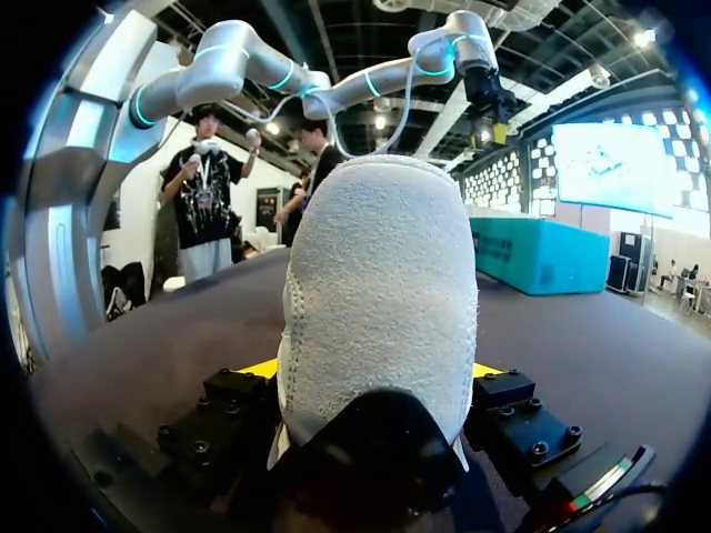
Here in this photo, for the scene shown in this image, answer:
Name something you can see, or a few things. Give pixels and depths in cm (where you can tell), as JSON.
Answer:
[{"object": "teal shoebox", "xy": [538, 250], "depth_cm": 33.9}, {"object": "desk", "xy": [611, 333]}, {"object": "shoe", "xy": [378, 289], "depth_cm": 6.0}]

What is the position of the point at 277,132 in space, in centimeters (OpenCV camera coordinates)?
(-243.5, -364.9, 495.1)

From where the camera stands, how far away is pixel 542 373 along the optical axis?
144 mm

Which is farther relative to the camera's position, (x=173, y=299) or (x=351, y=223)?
(x=173, y=299)

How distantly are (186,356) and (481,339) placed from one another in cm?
28.3

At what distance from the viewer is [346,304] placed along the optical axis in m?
0.061

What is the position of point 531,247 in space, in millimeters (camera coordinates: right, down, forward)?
(292, -47, 352)

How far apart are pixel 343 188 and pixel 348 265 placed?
24 millimetres

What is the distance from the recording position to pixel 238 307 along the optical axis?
0.893ft

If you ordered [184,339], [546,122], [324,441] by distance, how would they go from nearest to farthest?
[324,441]
[184,339]
[546,122]

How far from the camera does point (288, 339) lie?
2.54 inches

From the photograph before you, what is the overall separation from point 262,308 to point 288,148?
6.659 m

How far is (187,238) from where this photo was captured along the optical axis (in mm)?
1082

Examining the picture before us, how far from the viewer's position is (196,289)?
0.323 meters

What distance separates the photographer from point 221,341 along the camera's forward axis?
18.4 cm

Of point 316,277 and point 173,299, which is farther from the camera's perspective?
point 173,299

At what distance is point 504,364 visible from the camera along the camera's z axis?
6.55 inches

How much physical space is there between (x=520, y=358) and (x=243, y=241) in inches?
168.30
